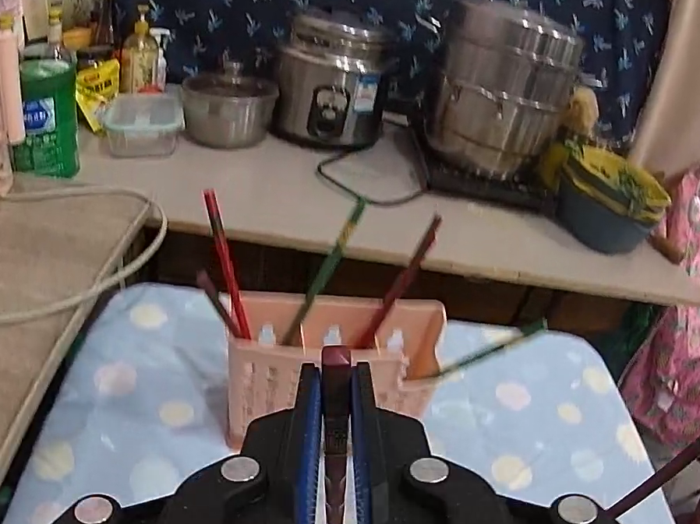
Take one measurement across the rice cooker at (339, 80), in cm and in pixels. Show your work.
True size ≈ 22.1 cm
Edges: (276, 72), (386, 86)
Size in pixels = √((386 − 276)² + (86 − 72)²) = 111 px
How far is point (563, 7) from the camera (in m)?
1.011
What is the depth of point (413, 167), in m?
0.999
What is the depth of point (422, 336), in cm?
44.5
